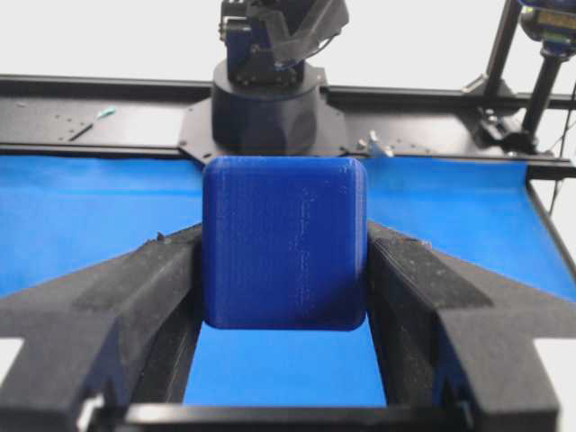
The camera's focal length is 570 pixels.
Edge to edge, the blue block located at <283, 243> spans four centimetres.
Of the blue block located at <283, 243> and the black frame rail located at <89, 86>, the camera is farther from the black frame rail.
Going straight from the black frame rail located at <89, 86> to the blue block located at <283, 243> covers seventy-two centimetres.
